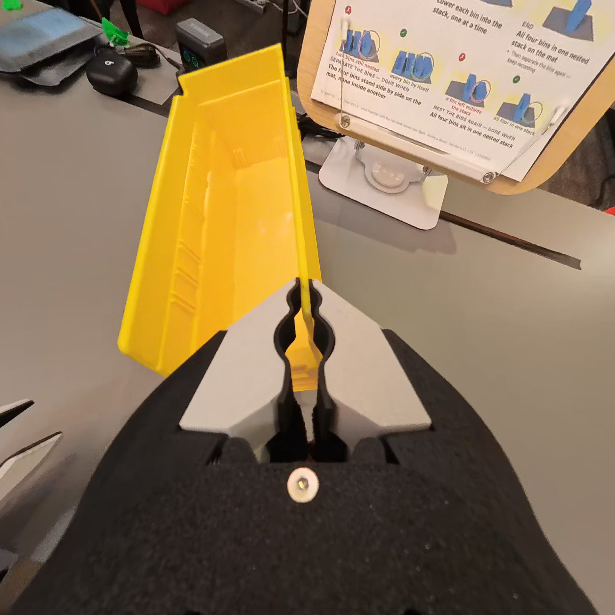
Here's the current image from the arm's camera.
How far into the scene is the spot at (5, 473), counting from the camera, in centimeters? About 17 centimeters
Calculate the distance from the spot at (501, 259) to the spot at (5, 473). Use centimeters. About 64 centimeters
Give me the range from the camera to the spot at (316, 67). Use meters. About 0.31 meters
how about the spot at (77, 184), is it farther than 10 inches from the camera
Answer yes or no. Yes
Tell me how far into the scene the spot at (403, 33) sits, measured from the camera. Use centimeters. About 28 centimeters
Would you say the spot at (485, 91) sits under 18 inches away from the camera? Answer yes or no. Yes
